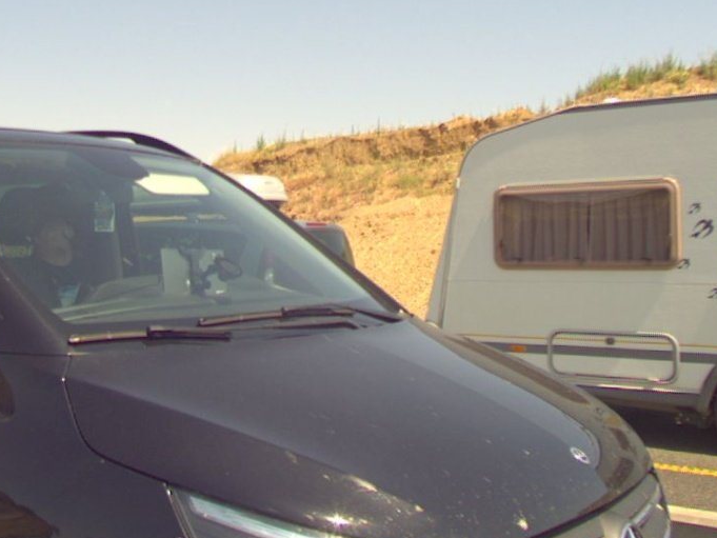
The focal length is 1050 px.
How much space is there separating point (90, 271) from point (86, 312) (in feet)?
1.54

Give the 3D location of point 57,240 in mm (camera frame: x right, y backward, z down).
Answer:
(-1288, -4320, -114)

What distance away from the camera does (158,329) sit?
3677mm

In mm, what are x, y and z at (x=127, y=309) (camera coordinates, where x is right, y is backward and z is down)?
(-916, -4051, 156)

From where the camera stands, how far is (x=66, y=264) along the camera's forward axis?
431 cm

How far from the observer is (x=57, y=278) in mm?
4342

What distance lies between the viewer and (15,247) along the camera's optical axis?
14.0 feet

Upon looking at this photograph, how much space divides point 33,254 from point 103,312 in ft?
2.18

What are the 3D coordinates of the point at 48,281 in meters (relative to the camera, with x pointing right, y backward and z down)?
(-1.26, -4.11, 0.05)

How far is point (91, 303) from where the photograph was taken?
3.67m

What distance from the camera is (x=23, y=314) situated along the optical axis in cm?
352

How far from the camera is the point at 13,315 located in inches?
137

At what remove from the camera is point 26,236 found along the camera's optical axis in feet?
14.2

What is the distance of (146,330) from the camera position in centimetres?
372
